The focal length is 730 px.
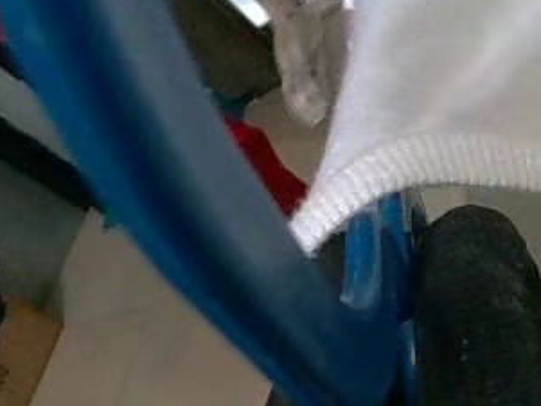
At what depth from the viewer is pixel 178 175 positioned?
0.051 metres

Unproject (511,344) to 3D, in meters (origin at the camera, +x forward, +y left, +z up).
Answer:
(0.060, -0.021, -0.012)

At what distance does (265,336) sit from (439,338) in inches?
0.64

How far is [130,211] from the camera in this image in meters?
0.052

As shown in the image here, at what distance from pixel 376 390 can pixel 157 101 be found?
0.098 feet

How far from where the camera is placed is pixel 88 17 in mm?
45

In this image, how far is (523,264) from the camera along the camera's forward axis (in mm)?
74

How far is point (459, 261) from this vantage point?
7.1 cm

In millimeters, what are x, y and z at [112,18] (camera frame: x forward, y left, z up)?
(46, 9, 11)

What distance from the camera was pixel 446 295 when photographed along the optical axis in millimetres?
67

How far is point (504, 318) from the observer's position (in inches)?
2.47

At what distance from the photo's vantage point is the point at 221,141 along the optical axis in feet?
0.187

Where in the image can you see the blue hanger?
(106,115)
